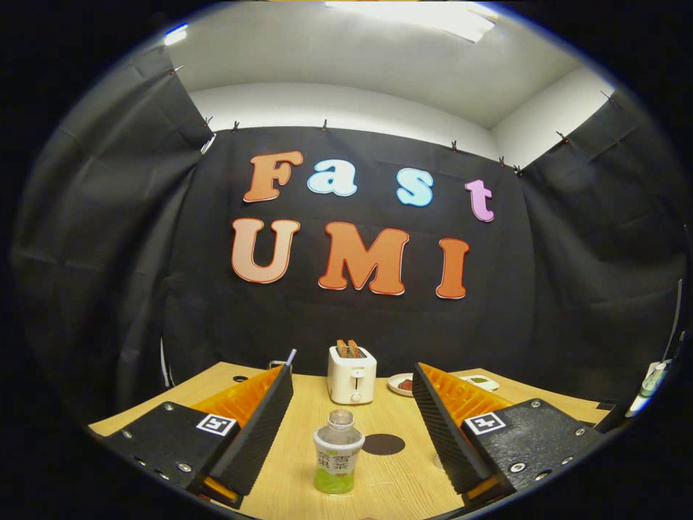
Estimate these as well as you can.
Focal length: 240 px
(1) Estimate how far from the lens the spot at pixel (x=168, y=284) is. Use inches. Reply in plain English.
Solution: The camera is separated from the spot at pixel (x=168, y=284) by 29.3 in.
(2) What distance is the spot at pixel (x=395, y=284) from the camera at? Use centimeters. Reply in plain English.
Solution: In this image, the depth of the spot at pixel (x=395, y=284) is roughly 87.0 cm.
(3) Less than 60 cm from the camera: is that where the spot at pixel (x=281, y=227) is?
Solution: No.
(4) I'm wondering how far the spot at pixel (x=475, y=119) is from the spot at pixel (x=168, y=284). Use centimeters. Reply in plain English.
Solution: The spot at pixel (x=168, y=284) and the spot at pixel (x=475, y=119) are 325.9 cm apart.
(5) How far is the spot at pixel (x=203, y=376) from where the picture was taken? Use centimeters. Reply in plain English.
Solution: Relative to the camera, the spot at pixel (x=203, y=376) sits at a depth of 54.1 cm.
